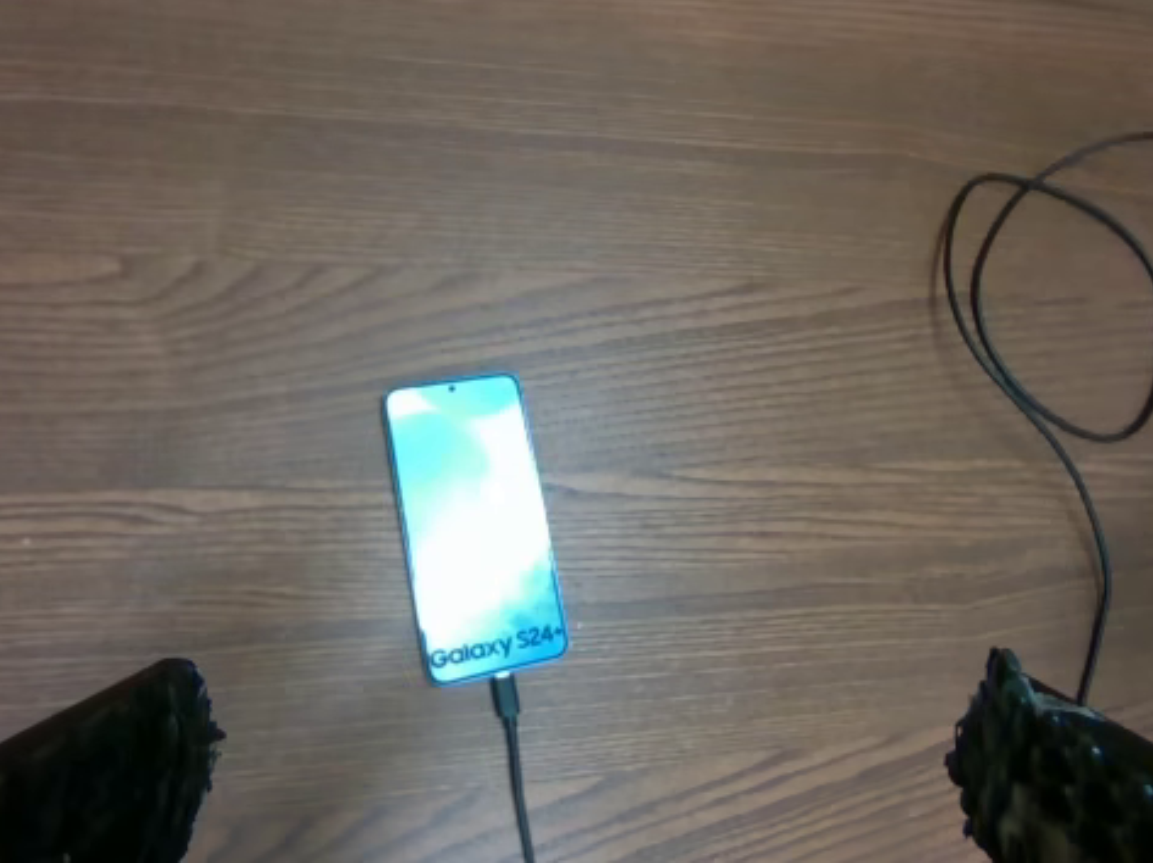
The true length of the phone, not its pixel size, is 6.2 in.
The true width of the phone is 2.9 in.
